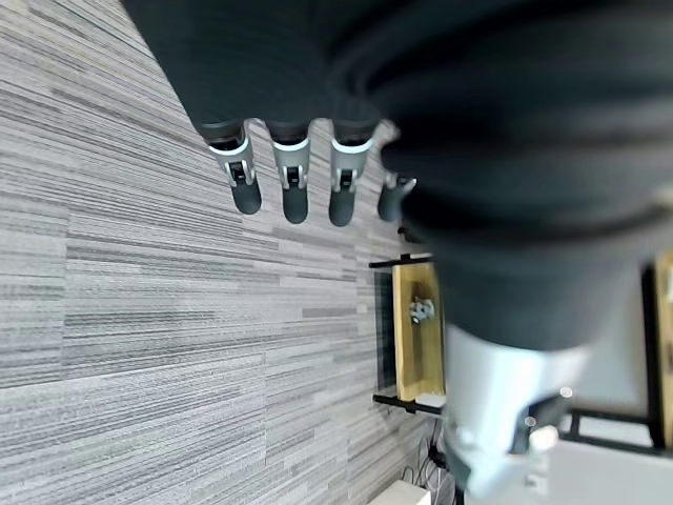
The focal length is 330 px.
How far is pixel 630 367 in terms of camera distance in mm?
976

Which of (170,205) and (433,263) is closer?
(433,263)

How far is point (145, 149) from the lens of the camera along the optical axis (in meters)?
0.661

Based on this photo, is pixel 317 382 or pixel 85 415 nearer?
pixel 85 415

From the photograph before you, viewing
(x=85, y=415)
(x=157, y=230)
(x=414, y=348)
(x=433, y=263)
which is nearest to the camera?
(x=433, y=263)

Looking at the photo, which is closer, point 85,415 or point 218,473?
point 85,415

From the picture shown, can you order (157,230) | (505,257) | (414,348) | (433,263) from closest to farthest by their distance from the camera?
1. (505,257)
2. (433,263)
3. (157,230)
4. (414,348)

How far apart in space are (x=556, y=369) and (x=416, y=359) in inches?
53.09

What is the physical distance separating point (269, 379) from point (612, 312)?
0.898 metres

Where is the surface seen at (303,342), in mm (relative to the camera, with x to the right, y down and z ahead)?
(-122, 213, 1002)

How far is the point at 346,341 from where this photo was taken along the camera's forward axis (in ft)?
3.875

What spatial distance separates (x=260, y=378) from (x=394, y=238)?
903mm

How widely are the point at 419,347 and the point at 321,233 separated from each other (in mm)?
665

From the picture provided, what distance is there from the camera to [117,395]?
0.604m

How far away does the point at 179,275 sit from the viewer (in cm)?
70.7

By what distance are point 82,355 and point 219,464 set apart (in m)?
0.394

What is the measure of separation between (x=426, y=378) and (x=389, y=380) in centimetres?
15.4

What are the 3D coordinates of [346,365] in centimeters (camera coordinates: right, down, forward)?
(1.0, 33.1, 117.3)

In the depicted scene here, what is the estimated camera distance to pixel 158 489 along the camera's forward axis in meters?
0.652

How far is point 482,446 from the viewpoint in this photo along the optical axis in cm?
12.3

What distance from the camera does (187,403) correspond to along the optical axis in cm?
71.0

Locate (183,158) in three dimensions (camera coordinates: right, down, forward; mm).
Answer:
(-350, -250, 725)

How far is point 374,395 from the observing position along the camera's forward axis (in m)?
1.315
